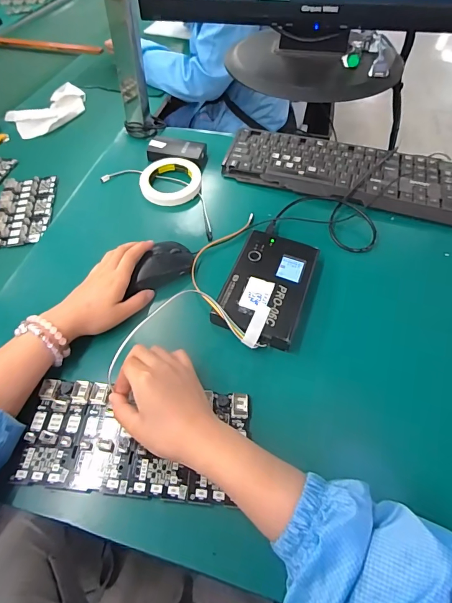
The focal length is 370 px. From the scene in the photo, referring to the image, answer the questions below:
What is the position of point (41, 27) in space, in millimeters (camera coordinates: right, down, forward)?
(-687, -1023, 1144)

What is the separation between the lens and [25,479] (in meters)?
0.372

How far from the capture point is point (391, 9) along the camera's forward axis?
42.1 cm

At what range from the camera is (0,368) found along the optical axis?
1.221ft

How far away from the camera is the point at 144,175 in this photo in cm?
59.7

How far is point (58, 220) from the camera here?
572 millimetres

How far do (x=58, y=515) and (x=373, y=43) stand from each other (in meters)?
0.681

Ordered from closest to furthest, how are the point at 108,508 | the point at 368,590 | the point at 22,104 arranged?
the point at 368,590
the point at 108,508
the point at 22,104

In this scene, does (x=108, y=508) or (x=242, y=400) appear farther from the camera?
(x=242, y=400)

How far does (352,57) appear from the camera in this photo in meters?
0.470

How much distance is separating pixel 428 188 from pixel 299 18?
1.082ft

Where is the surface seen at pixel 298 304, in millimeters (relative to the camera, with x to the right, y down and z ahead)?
(85, -4, 468)

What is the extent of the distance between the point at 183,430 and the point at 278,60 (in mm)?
501

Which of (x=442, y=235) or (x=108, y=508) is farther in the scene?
(x=442, y=235)

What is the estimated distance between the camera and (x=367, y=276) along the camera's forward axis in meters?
0.518

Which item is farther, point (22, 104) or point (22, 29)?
point (22, 29)

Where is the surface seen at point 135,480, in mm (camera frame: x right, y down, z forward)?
(-88, 160, 377)

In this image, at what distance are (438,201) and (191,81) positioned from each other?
0.600m

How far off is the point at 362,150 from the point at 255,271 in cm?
33.6

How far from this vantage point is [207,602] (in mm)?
971

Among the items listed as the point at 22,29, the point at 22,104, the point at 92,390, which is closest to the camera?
the point at 92,390

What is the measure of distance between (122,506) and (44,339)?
0.582 ft

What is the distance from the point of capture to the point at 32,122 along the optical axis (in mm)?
745
